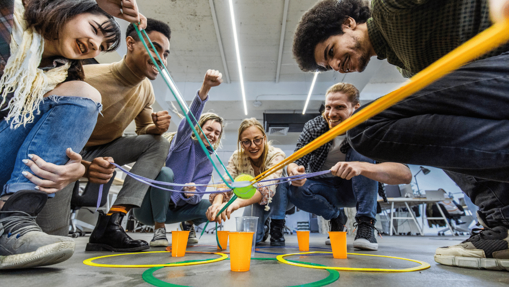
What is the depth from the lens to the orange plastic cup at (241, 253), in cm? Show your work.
Opposite edges: (241, 231), (240, 271)
Actual size across the view ≈ 12.0 cm
Apparent size = √((241 - 240)² + (271 - 231)²) = 40 px
Focal length ≈ 260 px
Distance from the camera = focal length · actual size / apparent size = 260 · 12.0 / 40 = 78.0 cm
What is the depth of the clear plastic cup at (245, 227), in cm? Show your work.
Opposite edges: (251, 216), (251, 256)
Actual size across the view ≈ 16.0 cm
Apparent size = 256 - 216 = 40 px
Distance from the camera = focal length · actual size / apparent size = 260 · 16.0 / 40 = 104.0 cm
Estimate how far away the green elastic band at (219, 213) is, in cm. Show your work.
Opposite edges: (235, 194), (201, 236)
Actual size across the view ≈ 22.6 cm
Apparent size = √((235 - 201)² + (236 - 194)²) = 54 px
Distance from the camera = focal length · actual size / apparent size = 260 · 22.6 / 54 = 108.8 cm
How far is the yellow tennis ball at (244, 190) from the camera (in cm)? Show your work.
Opposite edges: (244, 174), (244, 199)
Actual size across the view ≈ 9.0 cm
Apparent size = 199 - 174 = 25 px
Distance from the camera = focal length · actual size / apparent size = 260 · 9.0 / 25 = 93.6 cm
